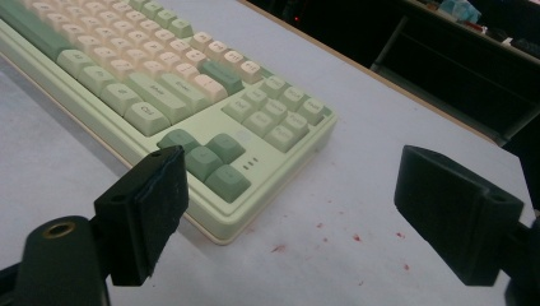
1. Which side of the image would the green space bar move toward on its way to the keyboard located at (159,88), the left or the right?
right
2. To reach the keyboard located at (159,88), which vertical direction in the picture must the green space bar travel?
down
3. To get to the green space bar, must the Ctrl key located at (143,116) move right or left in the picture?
left
